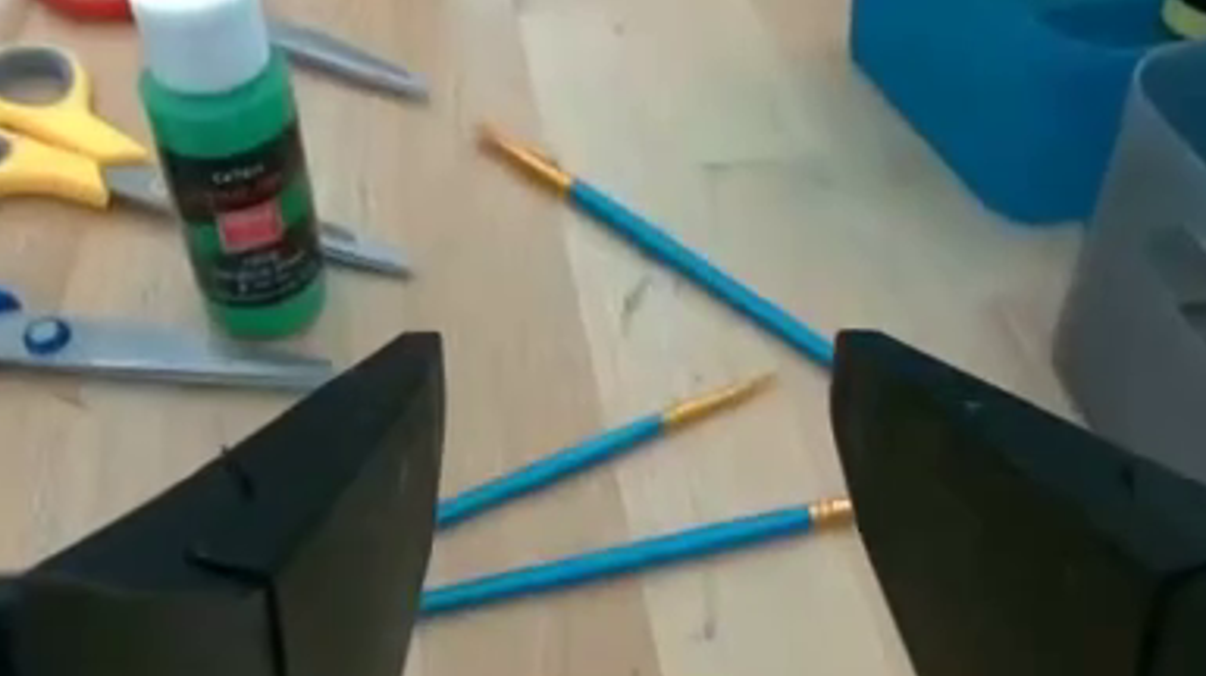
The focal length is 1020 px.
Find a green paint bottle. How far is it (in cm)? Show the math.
Position in the image: (214, 70)
Endpoints: (165, 165), (296, 124)
Size in pixels = √((296 − 165)² + (165 − 124)²) = 137 px
True size ≈ 3.0 cm
Distance from the camera = focal length × true size ÷ size in pixels = 1020 × 3.0 ÷ 137 = 22.3 cm
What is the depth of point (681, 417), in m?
0.25
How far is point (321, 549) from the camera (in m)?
0.07
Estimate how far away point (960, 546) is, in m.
0.08
